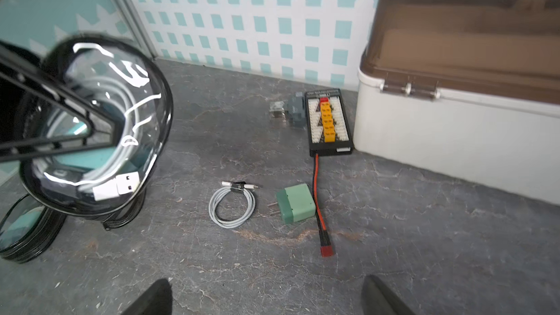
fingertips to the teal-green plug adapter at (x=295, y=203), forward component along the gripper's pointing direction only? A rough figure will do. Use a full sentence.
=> The approach-axis offset between the TCP and the teal-green plug adapter at (x=295, y=203) is 19cm.
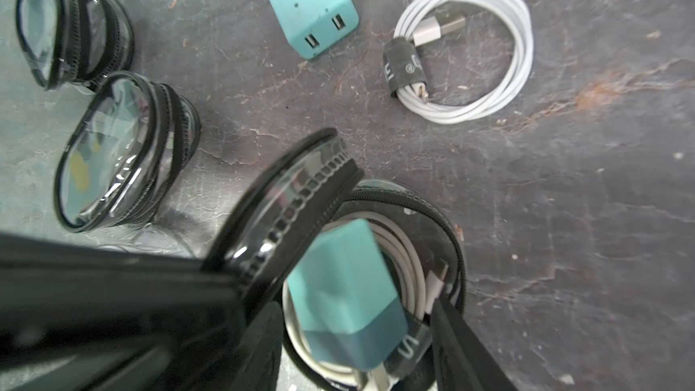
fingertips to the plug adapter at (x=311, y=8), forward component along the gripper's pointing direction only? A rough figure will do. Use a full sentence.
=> The approach-axis offset between the TCP and the plug adapter at (x=311, y=8) is 10cm.
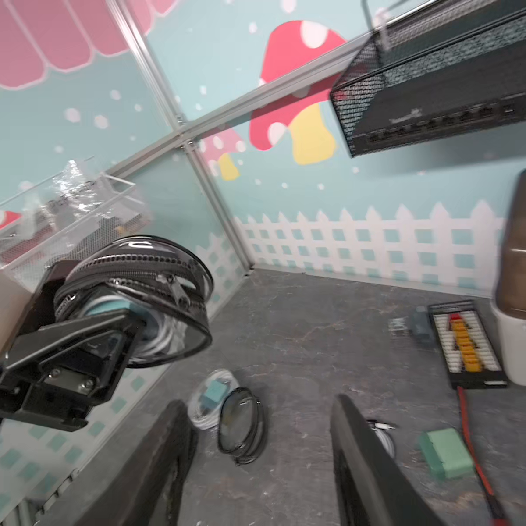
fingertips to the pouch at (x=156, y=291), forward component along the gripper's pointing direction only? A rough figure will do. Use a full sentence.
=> The approach-axis offset between the TCP and the pouch at (x=156, y=291) is 7cm.
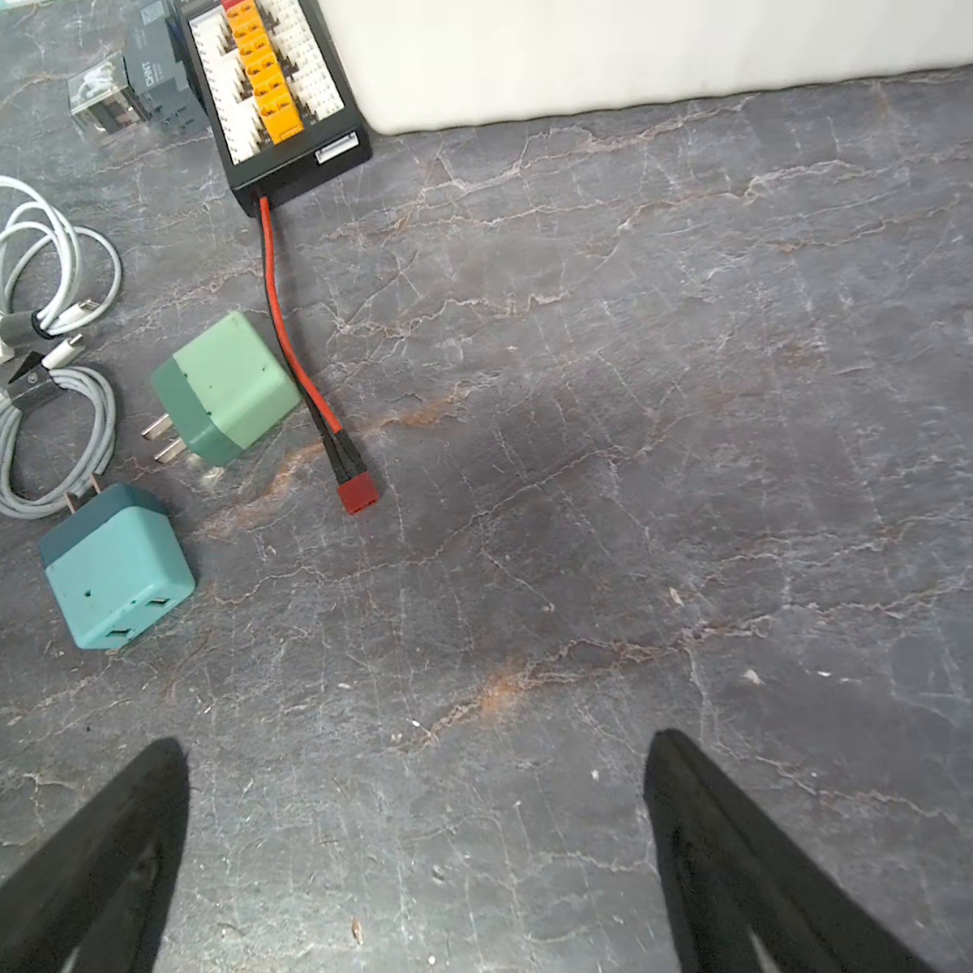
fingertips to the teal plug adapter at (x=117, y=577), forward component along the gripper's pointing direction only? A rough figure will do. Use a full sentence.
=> The approach-axis offset between the TCP and the teal plug adapter at (x=117, y=577) is 10cm.
